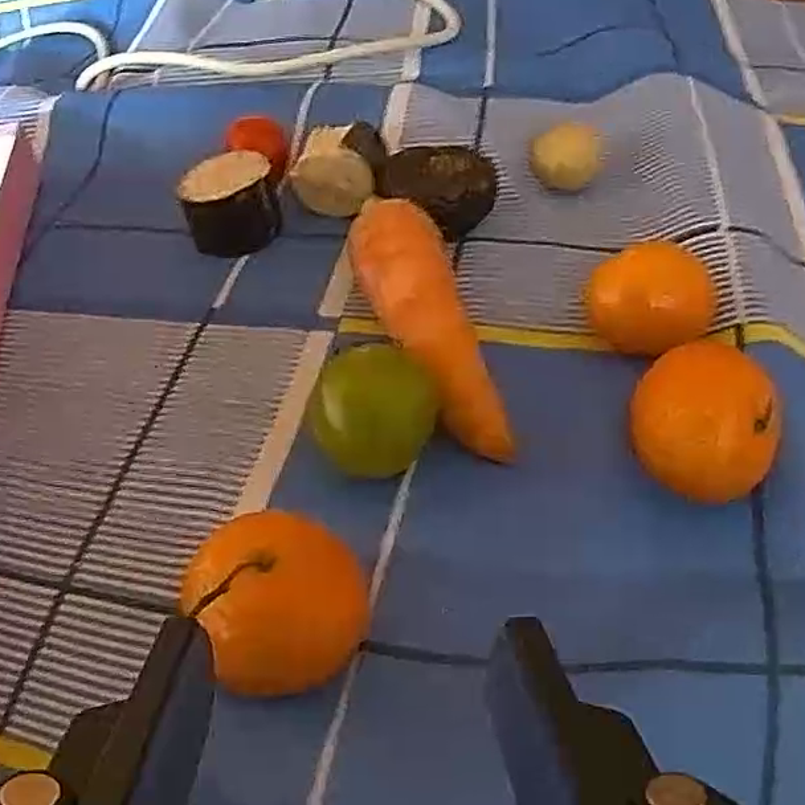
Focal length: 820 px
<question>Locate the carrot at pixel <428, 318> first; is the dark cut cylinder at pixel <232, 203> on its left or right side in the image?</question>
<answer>left</answer>
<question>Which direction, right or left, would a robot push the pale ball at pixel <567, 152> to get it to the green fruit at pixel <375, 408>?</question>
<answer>left</answer>
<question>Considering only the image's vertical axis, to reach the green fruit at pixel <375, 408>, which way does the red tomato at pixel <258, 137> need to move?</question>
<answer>down</answer>
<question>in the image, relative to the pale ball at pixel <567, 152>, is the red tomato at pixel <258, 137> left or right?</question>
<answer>left</answer>
